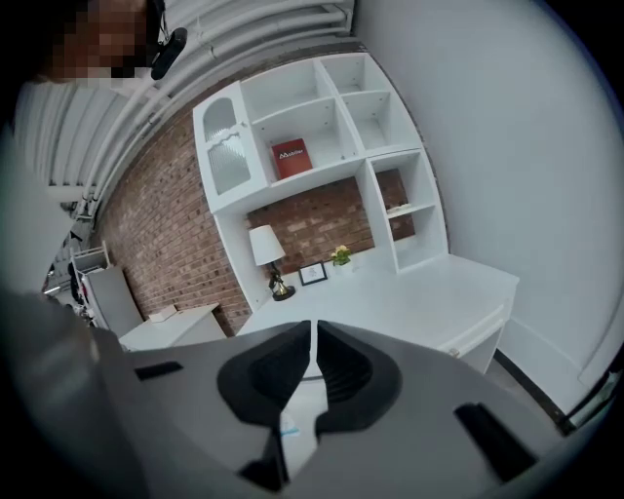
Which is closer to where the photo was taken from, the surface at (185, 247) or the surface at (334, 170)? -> The surface at (334, 170)
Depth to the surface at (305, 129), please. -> 67.9 centimetres
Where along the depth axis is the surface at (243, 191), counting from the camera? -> 55.8 centimetres
